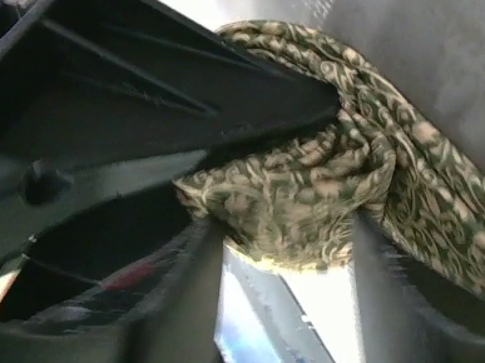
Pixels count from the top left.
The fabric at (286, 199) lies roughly 3 centimeters from the fingertips.
